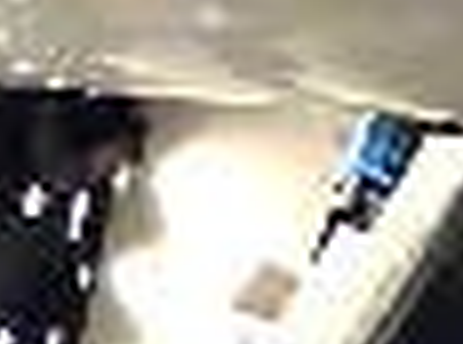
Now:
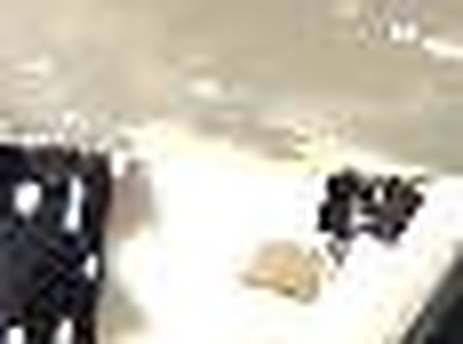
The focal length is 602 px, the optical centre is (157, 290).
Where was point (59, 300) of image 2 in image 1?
[51, 307]
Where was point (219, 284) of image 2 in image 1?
[209, 306]
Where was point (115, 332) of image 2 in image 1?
out of view
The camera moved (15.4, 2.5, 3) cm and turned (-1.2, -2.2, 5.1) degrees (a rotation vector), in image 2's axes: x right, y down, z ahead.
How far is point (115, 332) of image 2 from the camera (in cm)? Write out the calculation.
In image 1: out of view, so can't triangulate
Depth by eye ≈ 689.8 cm
